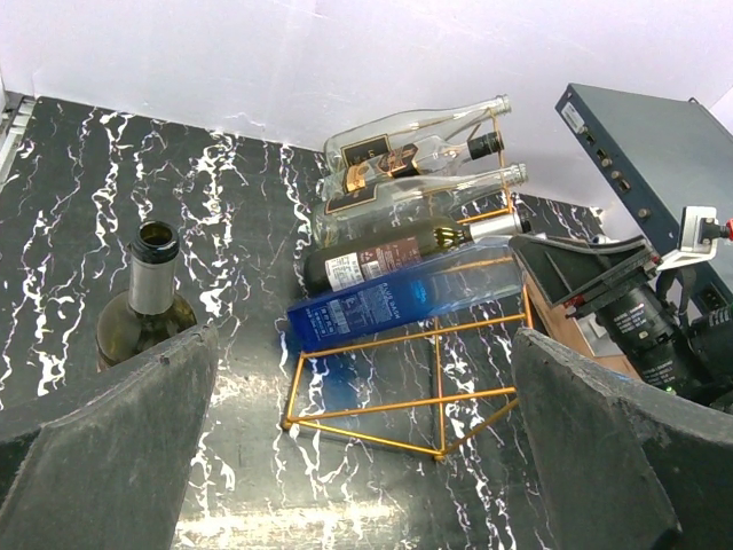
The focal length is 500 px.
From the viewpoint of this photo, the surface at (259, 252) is 70.8 cm away.
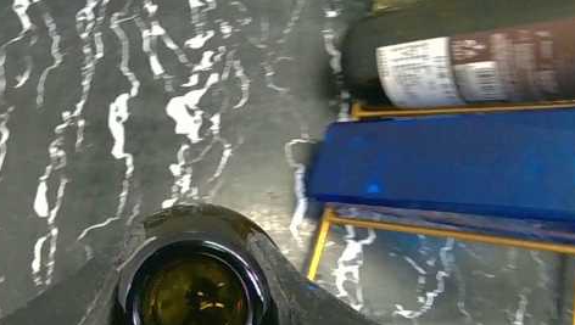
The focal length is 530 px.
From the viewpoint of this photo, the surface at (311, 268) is 39.3 cm away.
